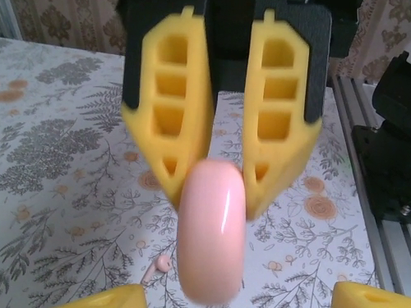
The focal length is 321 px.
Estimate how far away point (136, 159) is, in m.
0.415
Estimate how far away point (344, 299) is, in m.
0.082
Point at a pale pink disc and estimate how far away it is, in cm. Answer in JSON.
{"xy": [210, 237], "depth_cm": 8.7}
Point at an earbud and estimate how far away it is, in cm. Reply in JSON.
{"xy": [160, 265], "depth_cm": 29.4}
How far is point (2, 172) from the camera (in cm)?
37.3
